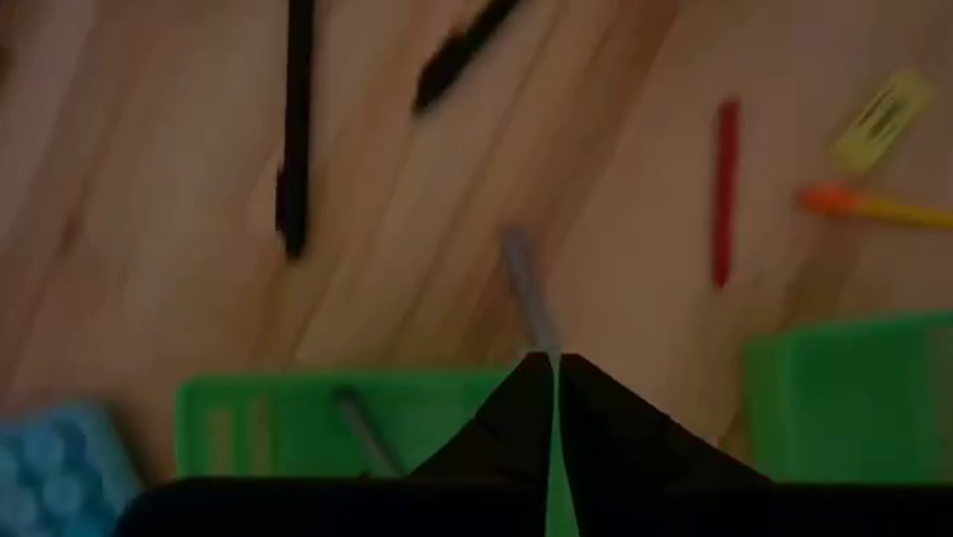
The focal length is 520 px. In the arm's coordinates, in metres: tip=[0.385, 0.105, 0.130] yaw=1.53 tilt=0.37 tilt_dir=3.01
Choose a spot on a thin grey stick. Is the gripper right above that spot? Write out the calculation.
Thin grey stick: pixel (526, 294)
Where the gripper would land: (528, 339)
Gap right in the image ≈ -0.001 m
Gap up in the image ≈ 0.022 m
Image right, in the arm's axes = (cos(yaw), sin(yaw)) = (cos(1.53), sin(1.53)) = (0.041, 0.999)
Image up, in the arm's axes = (-sin(yaw), cos(yaw)) = (-0.999, 0.041)
Move = gap right * image right + gap up * image up = -0.001 * (0.041, 0.999) + 0.022 * (-0.999, 0.041) = (-0.022, 0.000) m
New position = tip + move = (0.385, 0.105) + (-0.022, 0.000) = (0.363, 0.105) m
Distance to move = sqrt((-0.022)^2 + 0.000^2) = 0.022 m
Lined up (within 0.02 m)? 0.022 >= 0.02, so no
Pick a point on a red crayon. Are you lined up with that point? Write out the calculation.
Red crayon: pixel (726, 189)
Where the gripper would land: (528, 339)
Gap right in the image ≈ 0.094 m
Gap up in the image ≈ 0.071 m
Image right, in the arm's axes = (cos(yaw), sin(yaw)) = (cos(1.53), sin(1.53)) = (0.041, 0.999)
Image up, in the arm's axes = (-sin(yaw), cos(yaw)) = (-0.999, 0.041)
Move = gap right * image right + gap up * image up = 0.094 * (0.041, 0.999) + 0.071 * (-0.999, 0.041) = (-0.067, 0.097) m
New position = tip + move = (0.385, 0.105) + (-0.067, 0.097) = (0.318, 0.202) m
Distance to move = sqrt((-0.067)^2 + 0.097^2) = 0.118 m
Lined up (within 0.02 m)? 0.118 >= 0.02, so no
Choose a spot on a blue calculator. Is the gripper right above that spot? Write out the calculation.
Blue calculator: pixel (56, 484)
Where the gripper would land: (528, 339)
Gap right in the image ≈ -0.198 m
Gap up in the image ≈ -0.058 m
Image right, in the arm's axes = (cos(yaw), sin(yaw)) = (cos(1.53), sin(1.53)) = (0.041, 0.999)
Image up, in the arm's axes = (-sin(yaw), cos(yaw)) = (-0.999, 0.041)
Move = gap right * image right + gap up * image up = -0.198 * (0.041, 0.999) + (-0.058) * (-0.999, 0.041) = (0.050, -0.200) m
New position = tip + move = (0.385, 0.105) + (0.050, -0.200) = (0.435, -0.095) m
Distance to move = sqrt(0.050^2 + (-0.200)^2) = 0.206 m
Lined up (within 0.02 m)? 0.206 >= 0.02, so no
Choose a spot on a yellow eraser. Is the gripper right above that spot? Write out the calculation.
Yellow eraser: pixel (880, 119)
Where the gripper would land: (528, 339)
Gap right in the image ≈ 0.168 m
Gap up in the image ≈ 0.105 m
Image right, in the arm's axes = (cos(yaw), sin(yaw)) = (cos(1.53), sin(1.53)) = (0.041, 0.999)
Image up, in the arm's axes = (-sin(yaw), cos(yaw)) = (-0.999, 0.041)
Move = gap right * image right + gap up * image up = 0.168 * (0.041, 0.999) + 0.105 * (-0.999, 0.041) = (-0.098, 0.172) m
New position = tip + move = (0.385, 0.105) + (-0.098, 0.172) = (0.287, 0.277) m
Distance to move = sqrt((-0.098)^2 + 0.172^2) = 0.198 m
Lined up (within 0.02 m)? 0.198 >= 0.02, so no
